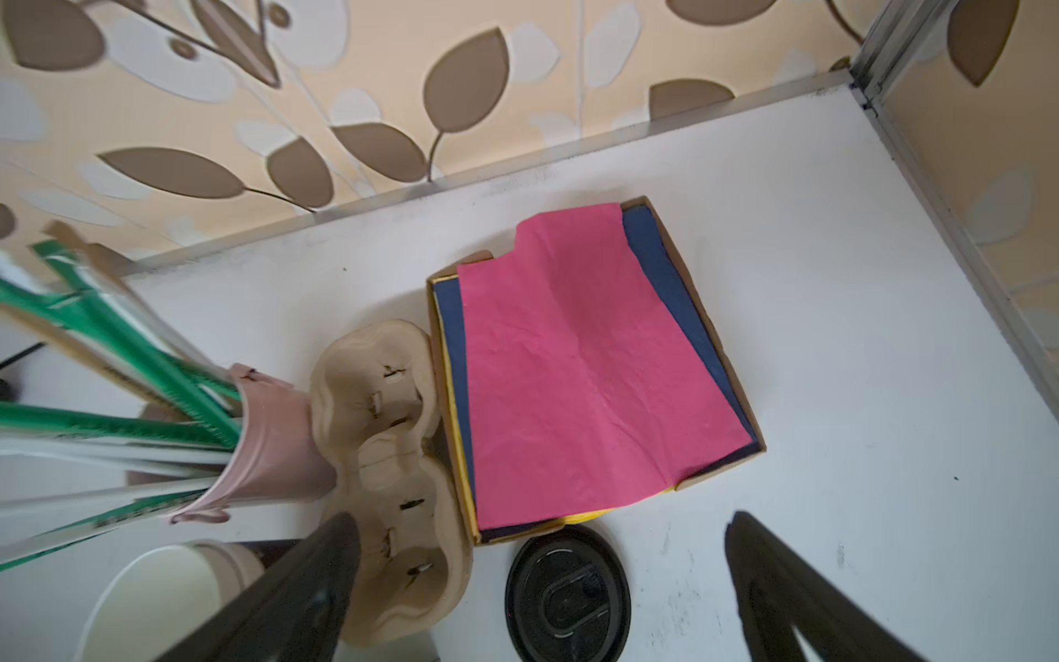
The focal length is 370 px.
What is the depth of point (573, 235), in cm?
30.2
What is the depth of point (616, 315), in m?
0.29
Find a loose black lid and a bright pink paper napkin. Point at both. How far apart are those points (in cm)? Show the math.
Loose black lid: at (566, 597), depth ≈ 25.8 cm
Bright pink paper napkin: at (572, 373), depth ≈ 27.8 cm
Difference in the image plane ≈ 14.3 cm
Depth difference = 27.8 - 25.8 = 2.0 cm
Total distance = √(difference in the image plane² + depth difference²) = √(14.3² + 2.0²) = 14.4 cm
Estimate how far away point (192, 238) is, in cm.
47.8
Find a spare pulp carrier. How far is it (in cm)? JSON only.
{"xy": [384, 459], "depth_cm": 28.3}
